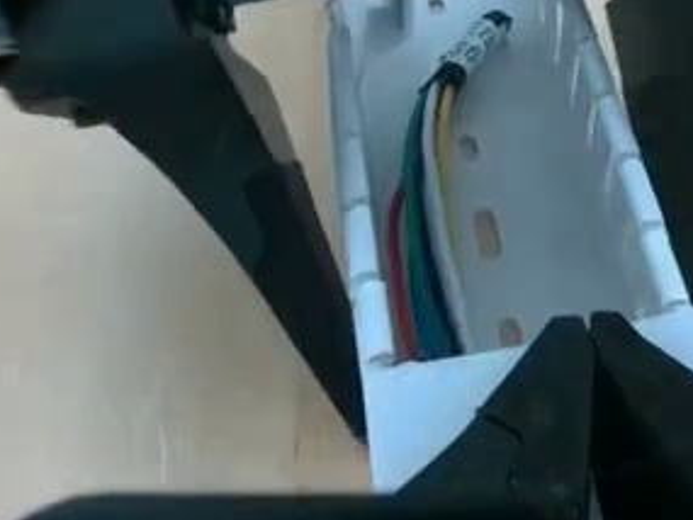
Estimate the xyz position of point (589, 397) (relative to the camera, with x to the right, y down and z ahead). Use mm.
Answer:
(25, 14, 78)

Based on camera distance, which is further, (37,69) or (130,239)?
(130,239)

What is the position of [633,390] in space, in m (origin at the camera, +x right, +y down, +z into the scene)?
(0.029, 0.014, 0.078)

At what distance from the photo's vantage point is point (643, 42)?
0.13m

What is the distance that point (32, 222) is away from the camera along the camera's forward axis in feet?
0.59

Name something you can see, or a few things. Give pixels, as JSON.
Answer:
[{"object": "cables", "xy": [421, 227]}]

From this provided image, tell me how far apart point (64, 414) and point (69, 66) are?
7.1 cm

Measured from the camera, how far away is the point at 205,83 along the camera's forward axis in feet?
0.40

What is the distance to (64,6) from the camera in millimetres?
114

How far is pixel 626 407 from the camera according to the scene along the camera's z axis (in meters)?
0.08

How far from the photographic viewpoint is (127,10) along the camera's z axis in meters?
0.11

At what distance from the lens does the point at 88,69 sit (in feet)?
0.38

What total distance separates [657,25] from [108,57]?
84mm

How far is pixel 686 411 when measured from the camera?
0.235 feet

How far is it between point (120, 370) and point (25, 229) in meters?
0.04

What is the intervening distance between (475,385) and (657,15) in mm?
69

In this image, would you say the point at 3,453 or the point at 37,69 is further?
the point at 3,453
